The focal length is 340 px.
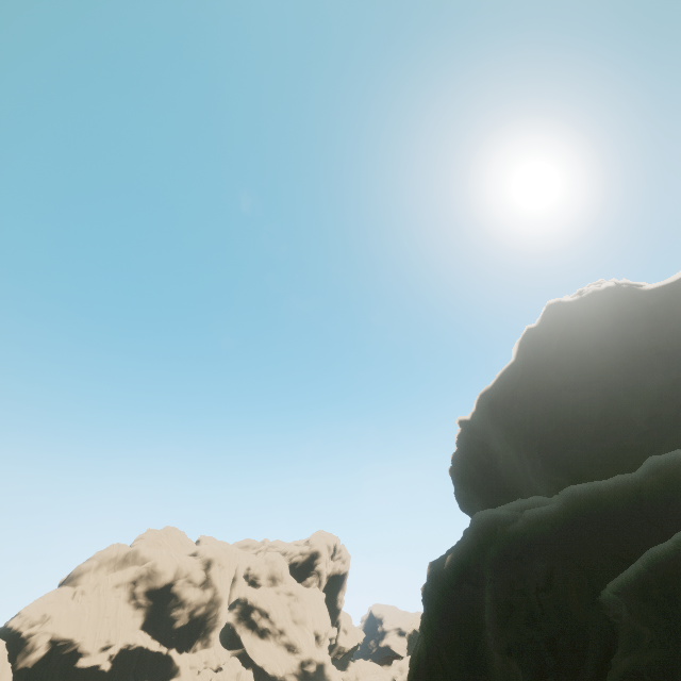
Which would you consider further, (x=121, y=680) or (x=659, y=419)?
(x=121, y=680)

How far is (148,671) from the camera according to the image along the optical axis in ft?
198

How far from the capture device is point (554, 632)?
58.2ft

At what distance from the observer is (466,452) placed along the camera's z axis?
5078 cm

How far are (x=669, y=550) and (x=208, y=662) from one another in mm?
82808

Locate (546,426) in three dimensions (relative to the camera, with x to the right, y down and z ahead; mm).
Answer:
(21655, 9009, 35812)

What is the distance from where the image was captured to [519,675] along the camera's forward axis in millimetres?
18188

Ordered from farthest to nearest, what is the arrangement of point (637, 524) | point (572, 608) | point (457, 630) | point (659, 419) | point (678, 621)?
point (659, 419)
point (457, 630)
point (637, 524)
point (572, 608)
point (678, 621)

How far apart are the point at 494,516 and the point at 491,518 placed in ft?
0.89

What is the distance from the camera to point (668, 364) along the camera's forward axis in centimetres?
3216

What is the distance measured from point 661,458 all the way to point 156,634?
85.3m

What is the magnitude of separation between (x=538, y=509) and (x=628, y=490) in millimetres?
5190

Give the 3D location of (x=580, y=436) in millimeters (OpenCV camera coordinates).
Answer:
(23871, 9580, 33875)

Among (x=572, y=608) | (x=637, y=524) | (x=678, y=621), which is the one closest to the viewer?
(x=678, y=621)

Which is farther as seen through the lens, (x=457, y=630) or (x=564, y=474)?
(x=564, y=474)

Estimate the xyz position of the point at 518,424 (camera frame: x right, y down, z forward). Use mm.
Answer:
(20087, 9414, 38375)

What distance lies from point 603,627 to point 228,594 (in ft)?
261

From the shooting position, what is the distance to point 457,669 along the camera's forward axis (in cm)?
2219

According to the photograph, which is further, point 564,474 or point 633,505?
point 564,474

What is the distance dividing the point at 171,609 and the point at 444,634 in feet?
228

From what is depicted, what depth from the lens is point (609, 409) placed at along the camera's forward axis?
33125 millimetres

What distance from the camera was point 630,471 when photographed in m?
29.3

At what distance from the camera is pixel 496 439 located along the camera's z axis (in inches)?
1737
